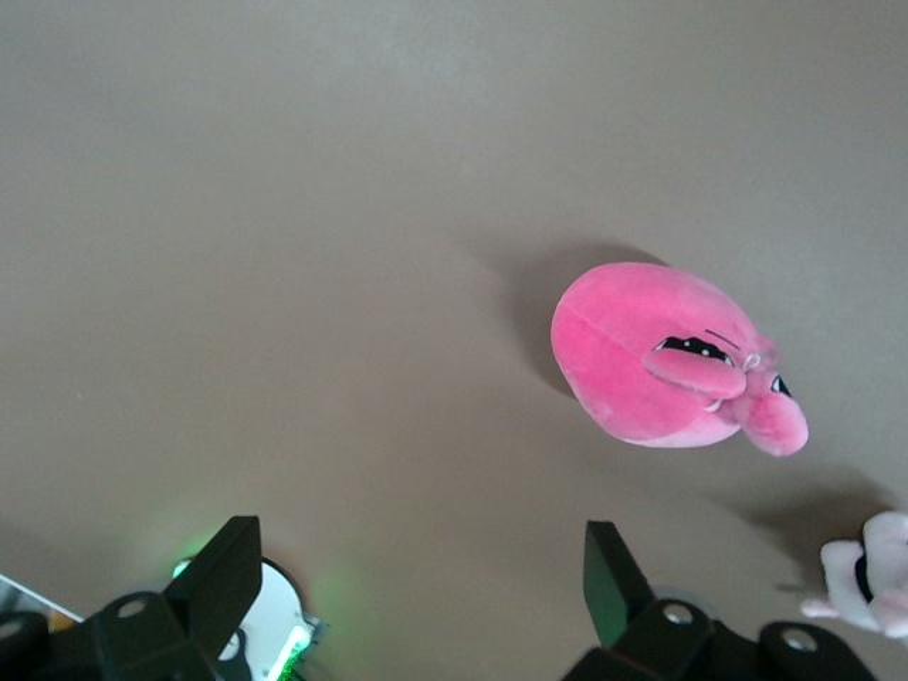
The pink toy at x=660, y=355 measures 16.7 cm across.
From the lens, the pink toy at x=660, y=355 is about 37.0 cm away.
